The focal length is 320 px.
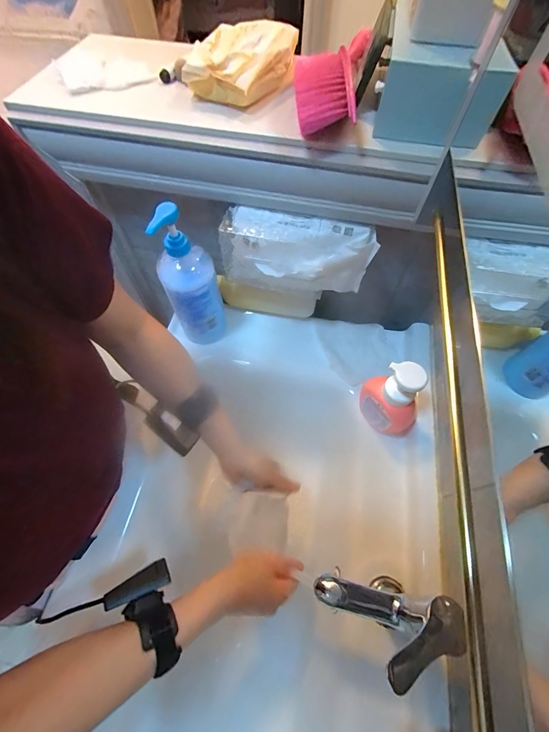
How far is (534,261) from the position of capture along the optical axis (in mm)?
446

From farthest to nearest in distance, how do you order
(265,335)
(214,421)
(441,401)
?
1. (265,335)
2. (441,401)
3. (214,421)

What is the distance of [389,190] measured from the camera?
433 millimetres

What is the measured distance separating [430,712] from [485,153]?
2.196 ft

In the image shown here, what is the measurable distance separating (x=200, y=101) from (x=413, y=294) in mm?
460

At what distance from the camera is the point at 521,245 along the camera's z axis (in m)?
0.46

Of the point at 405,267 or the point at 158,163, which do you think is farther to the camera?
the point at 405,267

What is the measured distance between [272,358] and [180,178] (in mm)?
335

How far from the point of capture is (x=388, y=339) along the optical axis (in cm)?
62.8

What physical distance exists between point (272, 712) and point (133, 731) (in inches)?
7.92

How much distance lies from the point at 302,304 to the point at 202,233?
23.3 centimetres

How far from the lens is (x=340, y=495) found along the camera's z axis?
1.807ft

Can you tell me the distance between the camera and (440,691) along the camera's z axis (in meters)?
0.37

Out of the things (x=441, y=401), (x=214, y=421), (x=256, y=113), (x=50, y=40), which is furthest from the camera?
(x=50, y=40)

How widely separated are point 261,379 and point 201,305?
18.8 centimetres

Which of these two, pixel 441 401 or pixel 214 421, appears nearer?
pixel 214 421

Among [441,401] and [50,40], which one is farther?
[50,40]

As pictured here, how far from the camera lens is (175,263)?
491 mm

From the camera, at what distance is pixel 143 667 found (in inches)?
11.89

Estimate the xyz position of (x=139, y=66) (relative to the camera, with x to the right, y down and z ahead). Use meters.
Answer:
(-0.214, -0.477, 0.514)

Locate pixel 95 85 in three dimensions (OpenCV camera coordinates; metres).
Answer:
(-0.268, -0.419, 0.481)

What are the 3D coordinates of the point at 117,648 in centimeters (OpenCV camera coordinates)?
(-14.7, 26.4, 30.1)

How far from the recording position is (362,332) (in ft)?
2.08
